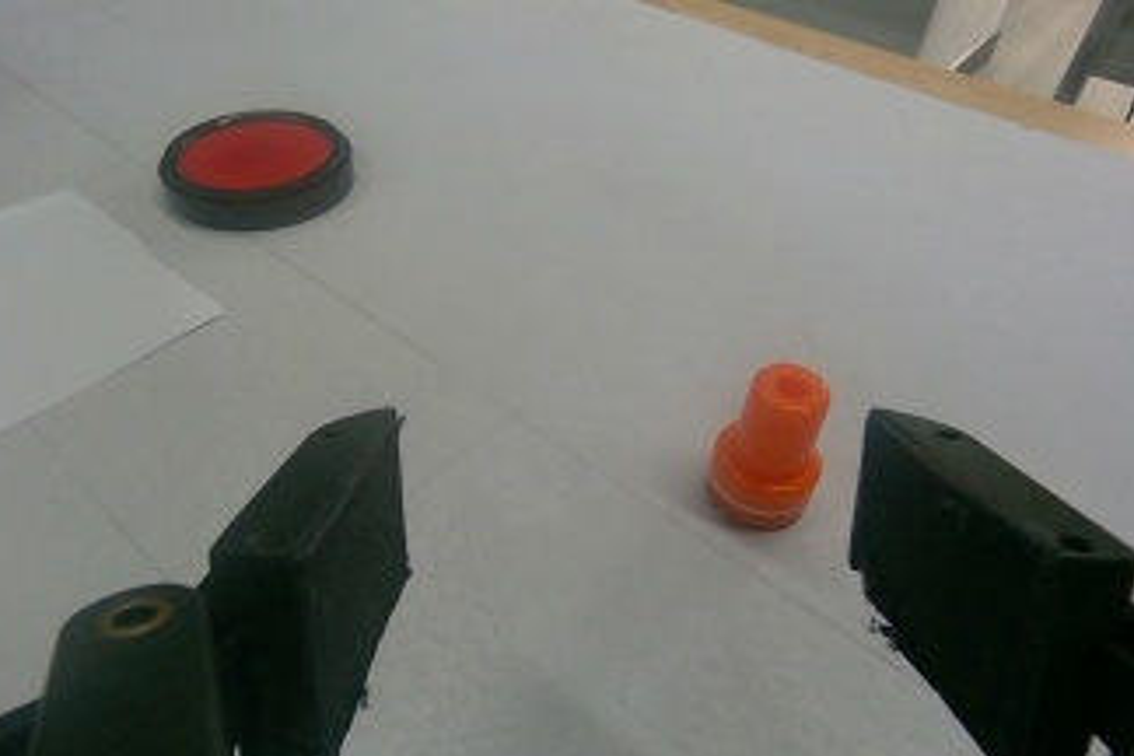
longest dimension the orange stamp
Use a full sentence.
Based on the photo, the length of the orange stamp is estimated at 40 mm.
Measure the width of the orange stamp from the image. Use a full sentence.
The estimated width of the orange stamp is 24 mm.
Estimate depth: the orange stamp. Use a full sentence.
The orange stamp is at a depth of 173 mm.
